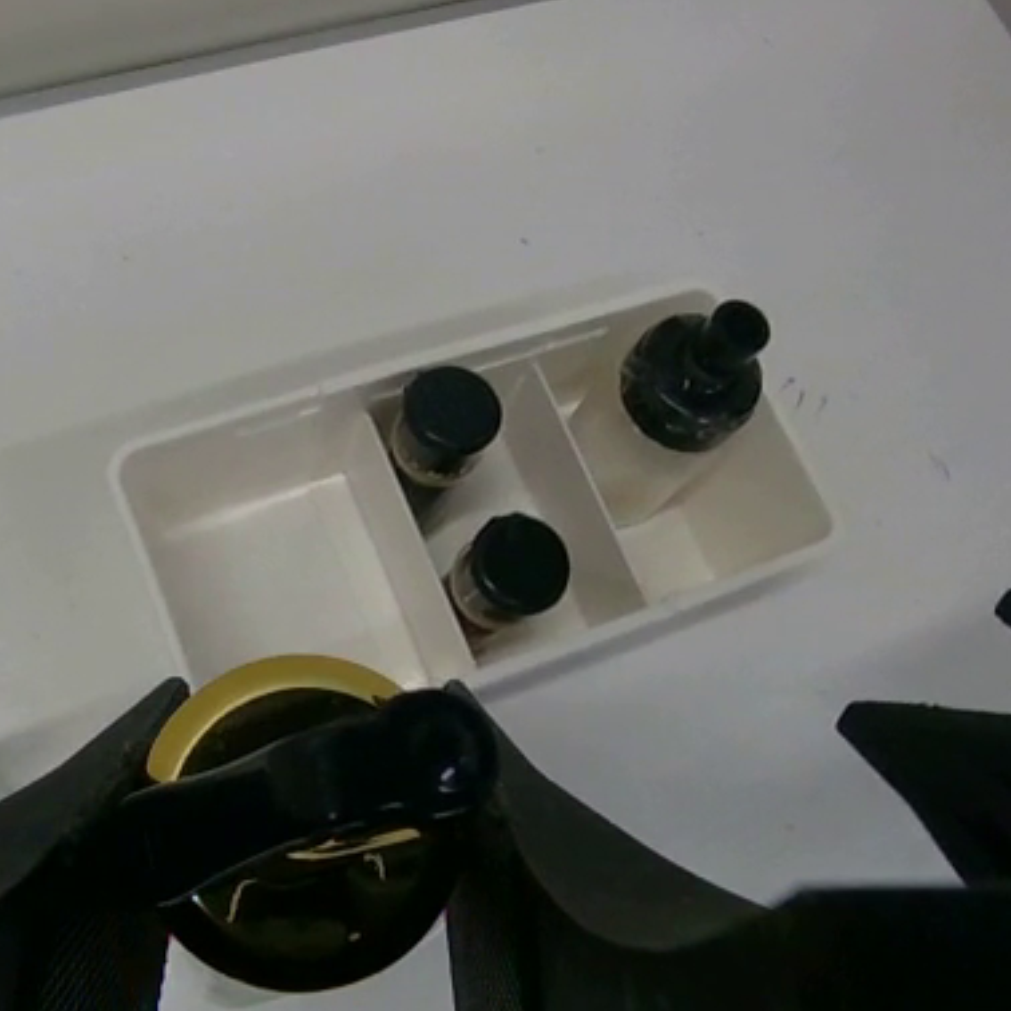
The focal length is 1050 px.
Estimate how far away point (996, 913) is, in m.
0.03
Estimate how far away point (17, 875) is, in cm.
8.0
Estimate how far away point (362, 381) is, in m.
0.45
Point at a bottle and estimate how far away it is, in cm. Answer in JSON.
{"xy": [653, 426], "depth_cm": 45.3}
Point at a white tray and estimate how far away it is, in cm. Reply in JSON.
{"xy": [279, 538], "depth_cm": 51.6}
